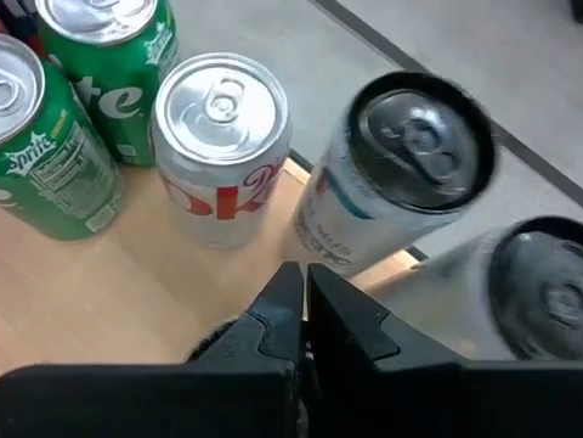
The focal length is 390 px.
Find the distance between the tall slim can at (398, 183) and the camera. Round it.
13 centimetres
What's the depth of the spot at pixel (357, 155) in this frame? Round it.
13 centimetres
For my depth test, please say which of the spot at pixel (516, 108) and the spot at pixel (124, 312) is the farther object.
The spot at pixel (516, 108)
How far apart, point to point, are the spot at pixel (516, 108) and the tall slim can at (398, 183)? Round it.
176 centimetres
